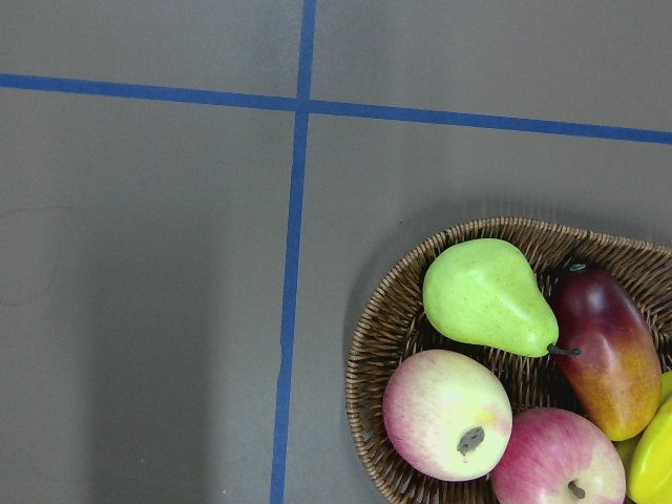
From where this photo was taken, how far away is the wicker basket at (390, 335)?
35.7 centimeters, roughly.
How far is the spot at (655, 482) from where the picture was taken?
Looks like 32.6 centimeters.
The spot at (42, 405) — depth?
About 34.8 centimeters.
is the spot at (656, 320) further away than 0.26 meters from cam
yep
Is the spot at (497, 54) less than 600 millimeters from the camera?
yep
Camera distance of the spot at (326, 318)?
36.6 centimeters or so.
